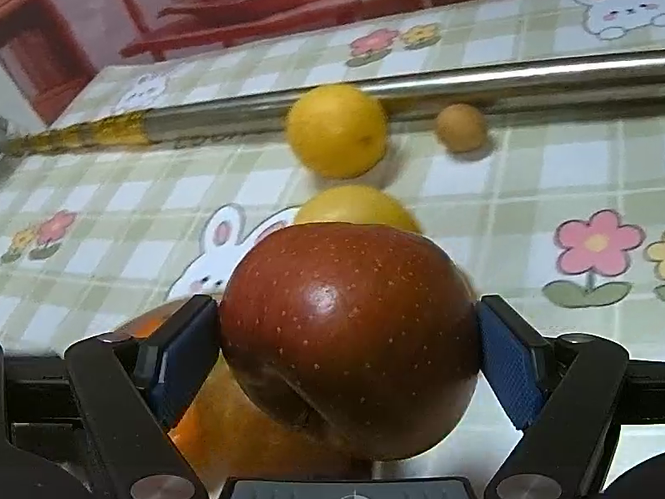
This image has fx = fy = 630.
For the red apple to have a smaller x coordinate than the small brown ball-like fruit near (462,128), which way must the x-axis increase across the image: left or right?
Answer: right
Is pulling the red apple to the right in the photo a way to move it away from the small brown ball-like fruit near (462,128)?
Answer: no
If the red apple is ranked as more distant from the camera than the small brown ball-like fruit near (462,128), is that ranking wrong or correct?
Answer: wrong
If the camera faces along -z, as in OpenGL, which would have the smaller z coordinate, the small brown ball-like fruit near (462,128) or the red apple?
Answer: the small brown ball-like fruit
